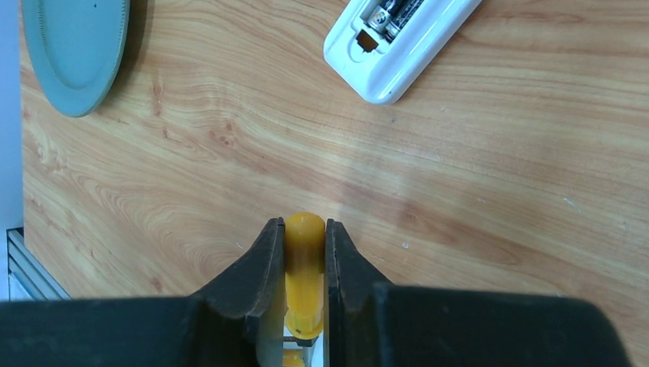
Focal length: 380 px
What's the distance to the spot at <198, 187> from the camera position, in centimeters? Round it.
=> 29 centimeters.
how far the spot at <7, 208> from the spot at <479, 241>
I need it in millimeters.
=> About 682 millimeters.
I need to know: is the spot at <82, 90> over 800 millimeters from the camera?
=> No.
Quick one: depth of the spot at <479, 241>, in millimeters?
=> Depth: 178 millimeters.
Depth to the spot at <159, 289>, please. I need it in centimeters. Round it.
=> About 34 centimeters from the camera.
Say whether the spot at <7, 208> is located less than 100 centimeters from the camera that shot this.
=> Yes.
